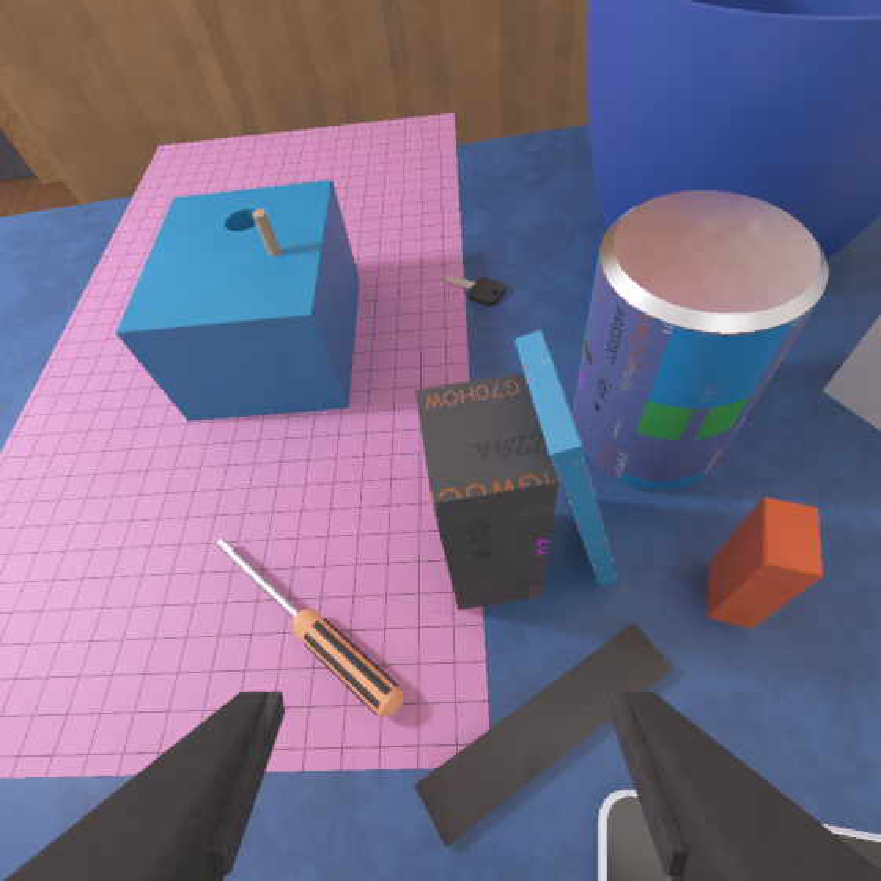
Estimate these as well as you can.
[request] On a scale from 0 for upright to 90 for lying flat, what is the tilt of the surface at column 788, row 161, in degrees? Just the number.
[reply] 7
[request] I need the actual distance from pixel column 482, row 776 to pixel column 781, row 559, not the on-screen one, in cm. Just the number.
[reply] 13
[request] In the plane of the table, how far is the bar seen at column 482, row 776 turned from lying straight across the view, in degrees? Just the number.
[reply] 32
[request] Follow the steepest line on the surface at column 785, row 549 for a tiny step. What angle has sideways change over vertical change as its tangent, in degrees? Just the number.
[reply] 90
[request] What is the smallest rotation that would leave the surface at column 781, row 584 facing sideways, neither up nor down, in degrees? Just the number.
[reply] 0
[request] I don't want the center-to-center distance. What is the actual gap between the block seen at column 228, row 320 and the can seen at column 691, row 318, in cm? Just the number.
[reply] 12
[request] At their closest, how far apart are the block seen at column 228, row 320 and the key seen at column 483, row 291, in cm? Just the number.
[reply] 6
